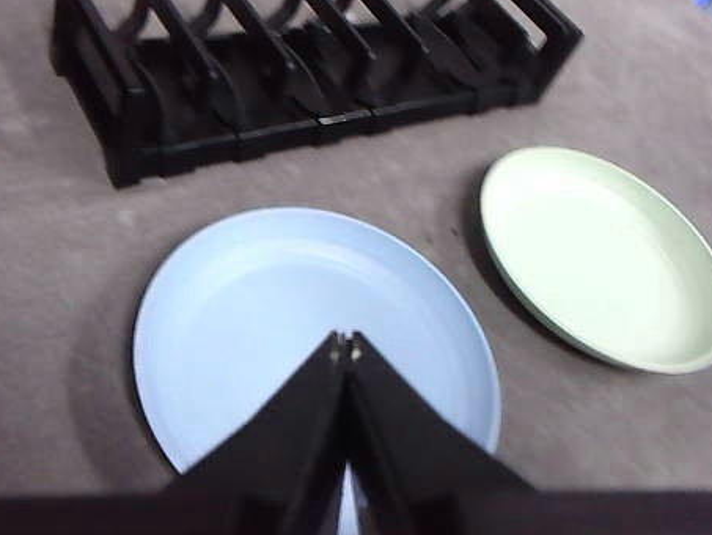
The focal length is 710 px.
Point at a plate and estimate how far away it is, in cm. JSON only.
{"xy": [250, 293], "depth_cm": 41.1}
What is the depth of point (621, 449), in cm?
42.9
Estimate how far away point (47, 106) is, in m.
0.456
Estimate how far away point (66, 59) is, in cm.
46.8
